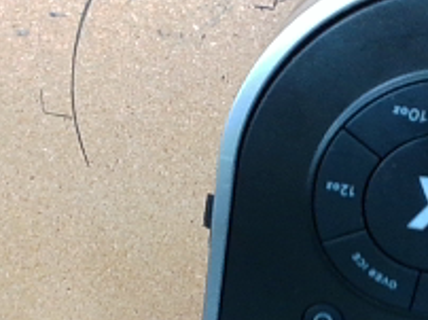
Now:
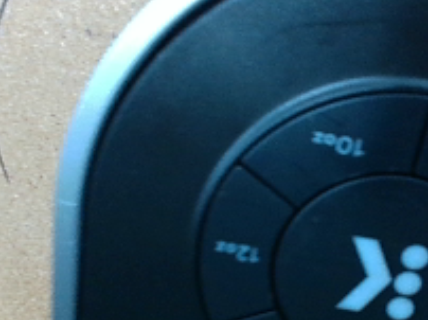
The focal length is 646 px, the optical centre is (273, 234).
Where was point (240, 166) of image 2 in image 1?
[344, 130]
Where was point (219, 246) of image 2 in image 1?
[328, 185]
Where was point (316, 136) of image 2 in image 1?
[395, 109]
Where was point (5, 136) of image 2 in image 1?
[86, 126]
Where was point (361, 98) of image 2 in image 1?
[425, 83]
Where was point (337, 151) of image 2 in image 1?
[409, 119]
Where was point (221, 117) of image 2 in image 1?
[332, 98]
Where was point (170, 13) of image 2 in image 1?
[302, 32]
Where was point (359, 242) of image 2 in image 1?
[422, 180]
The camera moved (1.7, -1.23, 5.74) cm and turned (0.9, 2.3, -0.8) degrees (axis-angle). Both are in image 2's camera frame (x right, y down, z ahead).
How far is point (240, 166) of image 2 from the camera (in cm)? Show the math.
Match in image 1: (344, 130)
Lens distortion: small
With the camera's turn undone = (344, 130) rotated by (-0.9, -2.3, 0.8) degrees = (319, 142)
Parallax in x = 319 − 240 = 79 px
Pixels from centre = 319 − 273 = 46 px
Depth = (focal length × move right − pixels from centre × move ahead) / parallax = (646 × 1.7 − 46 × 5.74) / 79 = (1098.2 − 264.04) / 79 = 834.16 / 79 = 10.6 cm
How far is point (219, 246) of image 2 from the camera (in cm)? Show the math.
Match in image 1: (328, 185)
Lens distortion: small
With the camera's turn undone = (328, 185) rotated by (-0.9, -2.3, 0.8) degrees = (303, 196)
Parallax in x = 303 − 219 = 84 px
Pixels from centre = 303 − 273 = 30 px
Depth = (focal length × move right − pixels from centre × move ahead) / parallax = (646 × 1.7 − 30 × 5.74) / 84 = (1098.2 − 172.2) / 84 = 926 / 84 = 11.0 cm
